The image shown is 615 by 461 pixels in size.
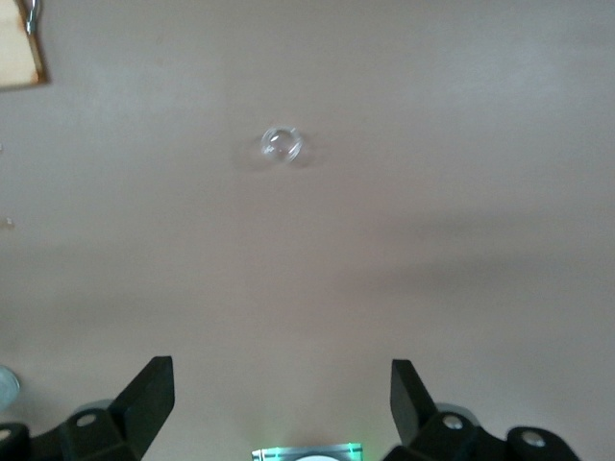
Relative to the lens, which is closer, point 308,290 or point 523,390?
point 308,290

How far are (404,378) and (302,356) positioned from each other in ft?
1.665

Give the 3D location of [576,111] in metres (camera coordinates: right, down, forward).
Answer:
(0.382, -0.173, 0.528)

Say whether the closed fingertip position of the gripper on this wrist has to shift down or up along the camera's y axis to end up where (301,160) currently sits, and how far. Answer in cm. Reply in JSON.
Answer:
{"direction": "up", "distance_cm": 16.2}

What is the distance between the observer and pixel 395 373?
0.140 metres

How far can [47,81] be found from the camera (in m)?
0.500

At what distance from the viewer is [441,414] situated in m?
0.110

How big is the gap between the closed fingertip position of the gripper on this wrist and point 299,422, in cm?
55.3

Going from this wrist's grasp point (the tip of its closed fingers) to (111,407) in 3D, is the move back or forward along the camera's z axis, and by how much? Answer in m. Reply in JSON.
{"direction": "back", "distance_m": 0.051}

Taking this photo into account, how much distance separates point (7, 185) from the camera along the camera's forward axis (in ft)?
1.749

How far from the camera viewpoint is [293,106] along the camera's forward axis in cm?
51.7

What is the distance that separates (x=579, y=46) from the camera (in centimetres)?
50.7

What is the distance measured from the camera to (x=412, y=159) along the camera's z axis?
540 mm

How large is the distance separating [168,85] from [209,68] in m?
0.062

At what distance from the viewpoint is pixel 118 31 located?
488 mm

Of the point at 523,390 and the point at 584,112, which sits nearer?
the point at 584,112

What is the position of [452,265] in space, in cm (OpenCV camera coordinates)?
(22.3, 5.2, 58.1)

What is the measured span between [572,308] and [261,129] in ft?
1.875

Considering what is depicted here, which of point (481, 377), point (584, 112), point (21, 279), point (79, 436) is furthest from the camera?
point (481, 377)

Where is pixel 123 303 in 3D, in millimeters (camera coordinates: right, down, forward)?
(-294, 113, 583)

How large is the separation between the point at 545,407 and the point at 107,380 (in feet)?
2.479

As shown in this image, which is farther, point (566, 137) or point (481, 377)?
point (481, 377)

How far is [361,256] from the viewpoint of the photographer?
57.4cm

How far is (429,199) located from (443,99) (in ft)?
0.467

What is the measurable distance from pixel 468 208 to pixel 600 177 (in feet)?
0.660

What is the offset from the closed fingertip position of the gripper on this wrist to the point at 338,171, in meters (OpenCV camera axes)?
(0.053, -0.148, 0.377)

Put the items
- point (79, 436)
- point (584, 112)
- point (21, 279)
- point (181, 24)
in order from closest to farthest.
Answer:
point (79, 436) → point (181, 24) → point (584, 112) → point (21, 279)
